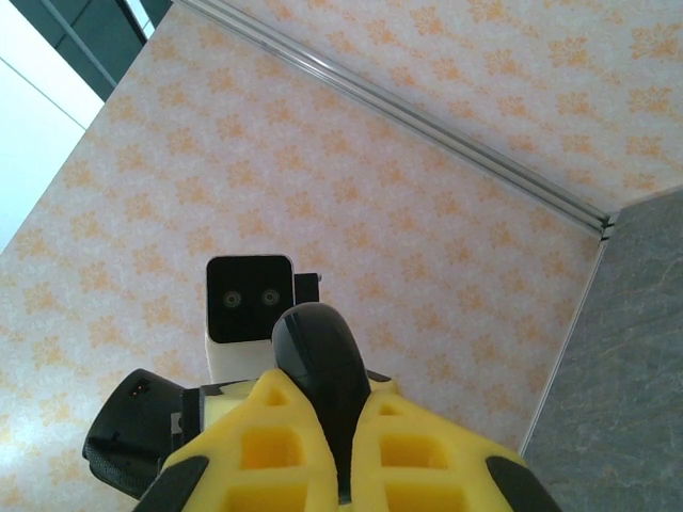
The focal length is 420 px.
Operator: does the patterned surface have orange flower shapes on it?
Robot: Yes, it has an orange floral pattern.
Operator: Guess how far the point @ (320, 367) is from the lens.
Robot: 8.8 cm
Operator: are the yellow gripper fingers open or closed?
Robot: closed or nearly closed
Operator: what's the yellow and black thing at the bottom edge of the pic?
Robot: robot gripper
